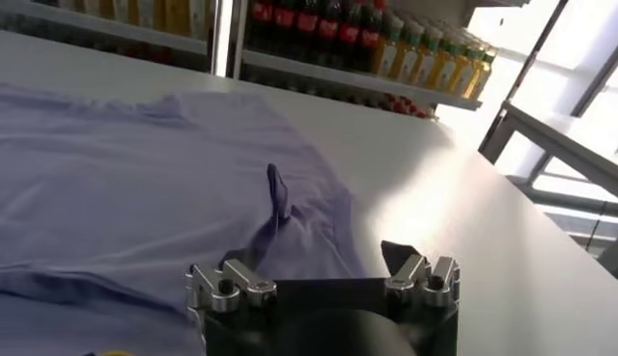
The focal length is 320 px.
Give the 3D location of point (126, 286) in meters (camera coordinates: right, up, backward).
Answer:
(-0.104, -0.060, -0.176)

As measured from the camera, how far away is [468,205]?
369mm

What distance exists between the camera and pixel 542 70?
1.82m

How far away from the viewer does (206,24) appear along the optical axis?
96.5 centimetres

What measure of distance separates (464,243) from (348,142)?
199 mm

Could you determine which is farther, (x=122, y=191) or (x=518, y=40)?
(x=518, y=40)

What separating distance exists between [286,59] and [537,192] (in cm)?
222.6

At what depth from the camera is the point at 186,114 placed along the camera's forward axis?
38.2 centimetres

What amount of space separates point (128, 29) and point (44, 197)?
91.9 centimetres

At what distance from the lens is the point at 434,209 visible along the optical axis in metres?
0.34

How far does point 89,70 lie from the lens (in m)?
0.43

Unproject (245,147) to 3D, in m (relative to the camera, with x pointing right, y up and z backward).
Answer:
(-0.074, 0.035, -0.354)

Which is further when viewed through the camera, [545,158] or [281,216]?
[545,158]

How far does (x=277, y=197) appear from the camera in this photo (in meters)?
0.28

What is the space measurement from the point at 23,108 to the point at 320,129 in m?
0.33

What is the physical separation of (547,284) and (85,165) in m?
0.41

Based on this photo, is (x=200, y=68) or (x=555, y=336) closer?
(x=555, y=336)

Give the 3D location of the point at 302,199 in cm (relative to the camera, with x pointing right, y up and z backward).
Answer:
(-0.9, -1.9, -29.3)

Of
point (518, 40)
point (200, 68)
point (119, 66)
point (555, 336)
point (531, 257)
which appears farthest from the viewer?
point (518, 40)

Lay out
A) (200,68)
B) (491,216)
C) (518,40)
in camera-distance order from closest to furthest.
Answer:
(491,216), (200,68), (518,40)

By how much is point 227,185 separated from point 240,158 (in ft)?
0.17

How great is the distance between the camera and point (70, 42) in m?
1.13

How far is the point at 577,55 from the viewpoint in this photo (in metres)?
1.81
